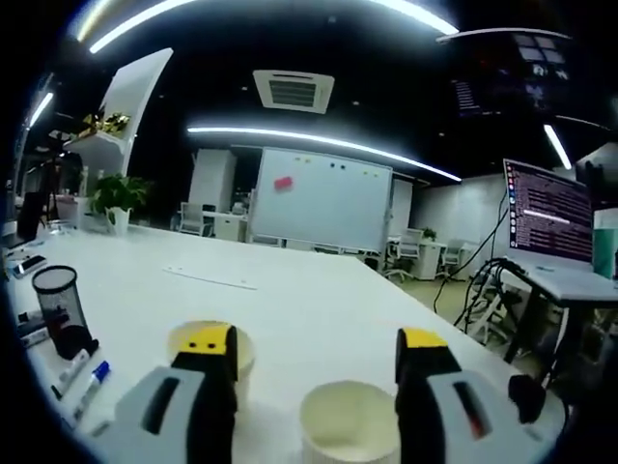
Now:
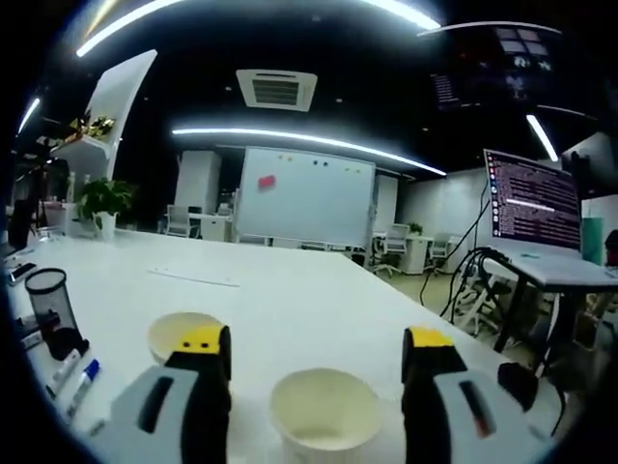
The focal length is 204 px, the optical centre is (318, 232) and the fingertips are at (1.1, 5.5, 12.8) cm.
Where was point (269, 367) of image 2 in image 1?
[287, 373]
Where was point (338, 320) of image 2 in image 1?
[353, 327]
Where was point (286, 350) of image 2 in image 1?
[303, 356]
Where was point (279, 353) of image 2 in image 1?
[296, 359]
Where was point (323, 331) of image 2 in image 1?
[338, 338]
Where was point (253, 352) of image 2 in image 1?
[270, 357]
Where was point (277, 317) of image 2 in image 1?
[293, 322]
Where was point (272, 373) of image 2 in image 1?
[290, 379]
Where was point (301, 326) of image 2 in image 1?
[317, 332]
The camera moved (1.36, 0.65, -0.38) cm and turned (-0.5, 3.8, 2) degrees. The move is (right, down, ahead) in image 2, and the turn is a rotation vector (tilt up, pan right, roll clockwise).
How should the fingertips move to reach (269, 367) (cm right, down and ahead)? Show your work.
In image 1: (287, 373)
Lens distortion: too large to triangulate
Depth ≈ 21.0 cm
Right of the camera ≈ -6.1 cm
Down from the camera ≈ 17.0 cm
Offset = (right, down, depth) − fingertips = (-6.1, 17.0, 21.0) − (1.1, 5.5, 12.8) = (-7.2, 11.5, 8.2) cm
If I closed now, would that point be between the fingertips? no
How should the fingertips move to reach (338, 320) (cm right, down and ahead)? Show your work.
In image 1: (353, 327)
Lens distortion: small
Without the rotation = (353, 327) rotated by (0.5, -3.8, -2) degrees = (342, 323)
Shift in x = 342 − 338 = 4 px, too small to triangulate
Depth ≈ 36.7 cm
Right of the camera ≈ 3.9 cm
Down from the camera ≈ 17.0 cm
Offset = (right, down, depth) − fingertips = (3.9, 17.0, 36.7) − (1.1, 5.5, 12.8) = (2.8, 11.5, 23.9) cm
If I closed now, would that point be between the fingertips? no
